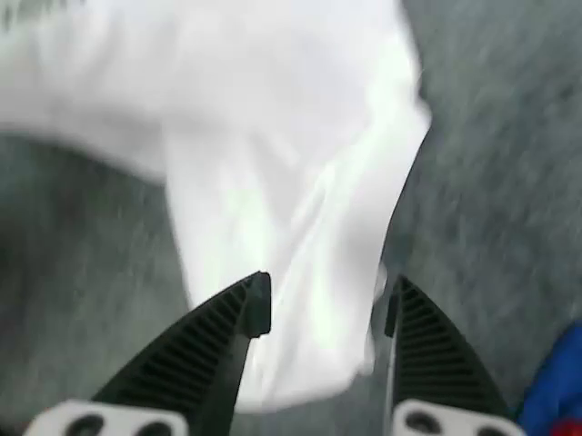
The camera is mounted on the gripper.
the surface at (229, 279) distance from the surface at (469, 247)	146 mm
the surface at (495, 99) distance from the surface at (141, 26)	194 mm
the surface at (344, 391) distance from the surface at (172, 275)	131 mm
